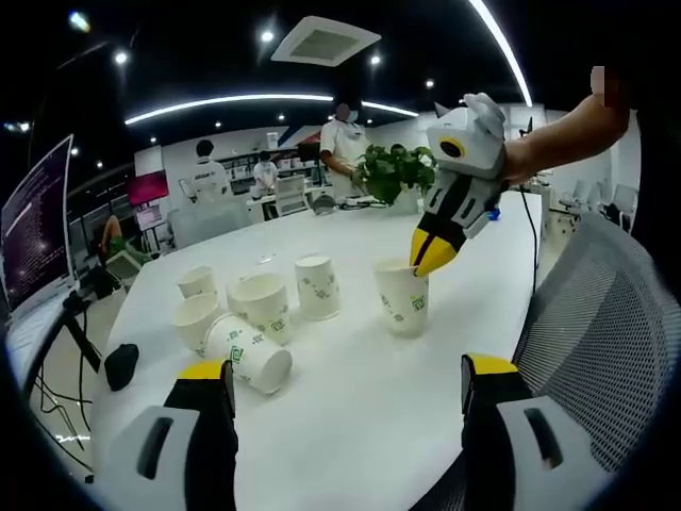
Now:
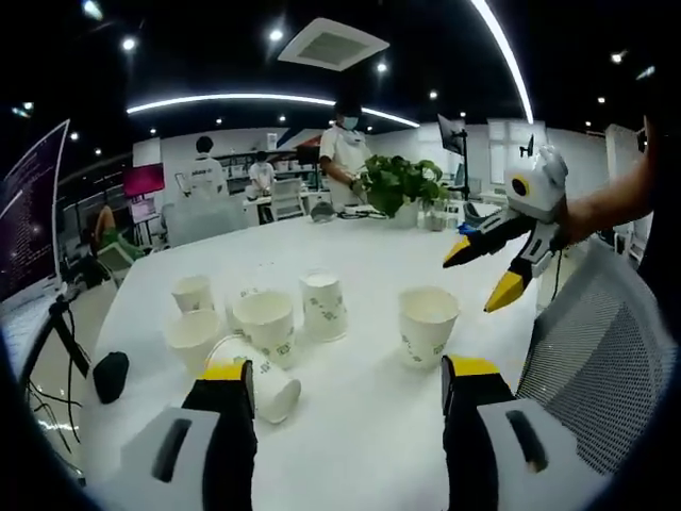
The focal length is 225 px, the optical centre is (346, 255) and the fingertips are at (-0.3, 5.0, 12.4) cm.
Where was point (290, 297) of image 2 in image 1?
[284, 278]
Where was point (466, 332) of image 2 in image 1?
[460, 305]
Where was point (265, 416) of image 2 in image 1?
[258, 387]
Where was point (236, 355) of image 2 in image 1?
[231, 330]
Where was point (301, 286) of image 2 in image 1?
[296, 270]
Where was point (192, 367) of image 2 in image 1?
[194, 349]
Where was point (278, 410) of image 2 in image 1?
[271, 381]
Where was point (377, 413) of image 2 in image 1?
[364, 381]
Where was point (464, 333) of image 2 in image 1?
[457, 306]
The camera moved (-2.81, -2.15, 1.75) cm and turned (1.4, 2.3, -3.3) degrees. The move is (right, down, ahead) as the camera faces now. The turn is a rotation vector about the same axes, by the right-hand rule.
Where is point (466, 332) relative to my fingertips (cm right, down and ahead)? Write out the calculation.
In image 1: (460, 305)
Lens distortion: too large to triangulate
Estimated depth ≈ 29.1 cm
Right of the camera ≈ 18.2 cm
Down from the camera ≈ 11.7 cm
From the fingertips = (right, down, depth) - fingertips = (18.2, 11.7, 29.1) - (-0.3, 5.0, 12.4) = (18.5, 6.7, 16.7) cm
Between the fingers? no
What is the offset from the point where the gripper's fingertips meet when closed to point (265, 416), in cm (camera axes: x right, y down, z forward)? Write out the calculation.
In image 1: (258, 387)
Lens distortion: noticeable, but triangulation still works here
With the camera's turn undone = (258, 387) rotated by (-1.4, -2.3, 3.3) degrees = (238, 391)
Shift in x = 238 - 265 = -27 px
Pixels from centre = 238 - 346 = -108 px
Depth = (focal length * move right - pixels from centre * move ahead) / shift = (225 * (-2.81) - (-108) * 1.75) / (-27) = (-632.25 - (-189)) / (-27) = -443.25 / (-27) = 16.4 cm
Right of the camera ≈ -7.7 cm
Down from the camera ≈ 15.5 cm
From the fingertips = (right, down, depth) - fingertips = (-7.7, 15.5, 16.4) - (-0.3, 5.0, 12.4) = (-7.4, 10.5, 4.0) cm
Between the fingers? no
